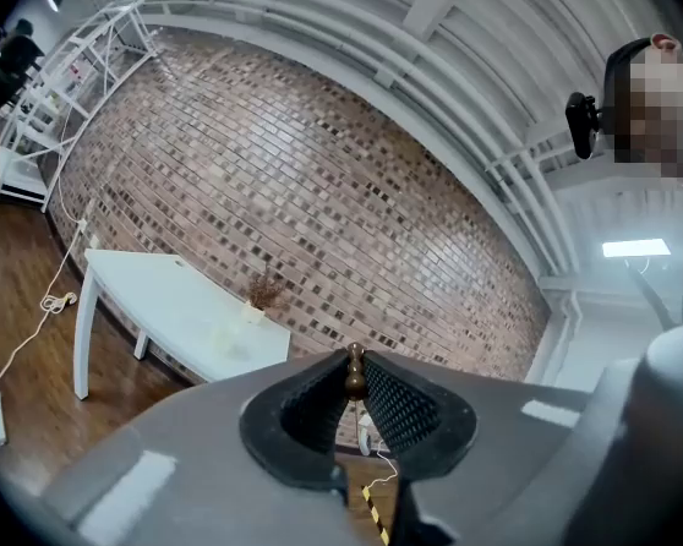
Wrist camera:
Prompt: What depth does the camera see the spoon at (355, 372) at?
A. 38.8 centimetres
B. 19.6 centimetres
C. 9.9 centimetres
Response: C.

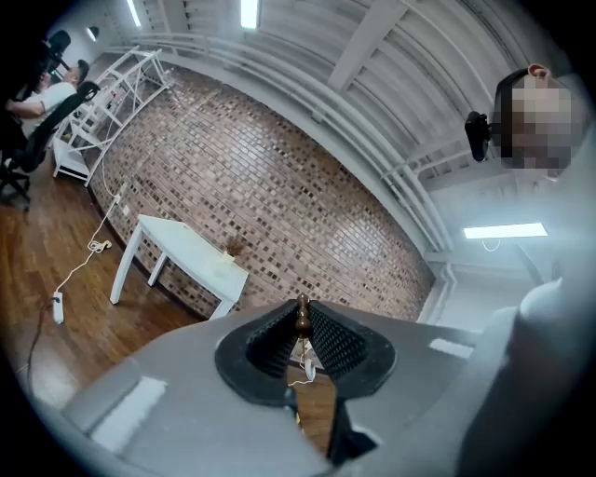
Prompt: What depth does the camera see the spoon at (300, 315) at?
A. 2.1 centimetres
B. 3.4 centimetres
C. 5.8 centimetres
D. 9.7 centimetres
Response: D.

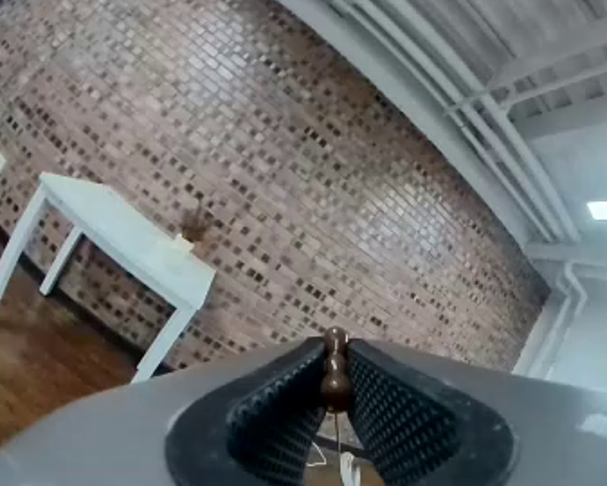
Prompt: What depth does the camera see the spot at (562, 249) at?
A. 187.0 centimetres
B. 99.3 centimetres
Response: A.

